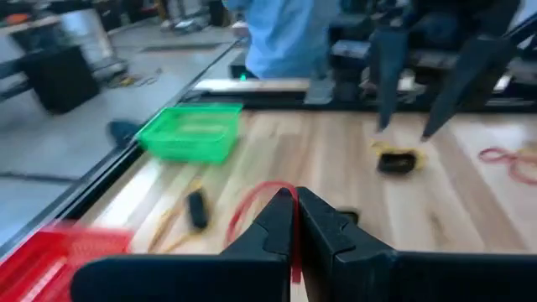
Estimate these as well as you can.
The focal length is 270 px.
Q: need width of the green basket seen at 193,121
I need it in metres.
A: About 0.161 m, judging by the image.
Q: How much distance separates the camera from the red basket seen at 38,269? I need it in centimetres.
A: Roughly 28.0 cm from the viewpoint.
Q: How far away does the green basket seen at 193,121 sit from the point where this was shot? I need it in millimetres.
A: Roughly 523 mm.
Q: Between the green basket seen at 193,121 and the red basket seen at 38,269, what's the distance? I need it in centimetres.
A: approx 31.9 cm
